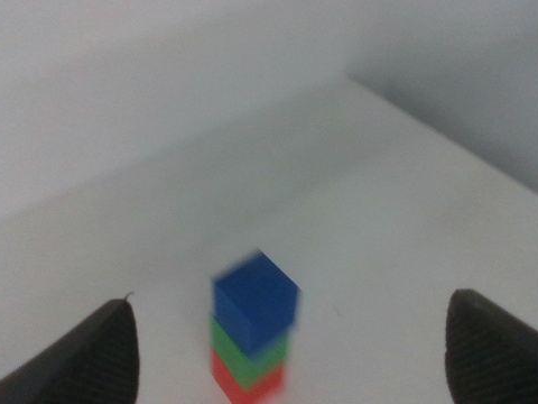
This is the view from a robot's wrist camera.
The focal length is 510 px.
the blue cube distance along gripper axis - 0.237m
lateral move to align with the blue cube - 0.019m to the left
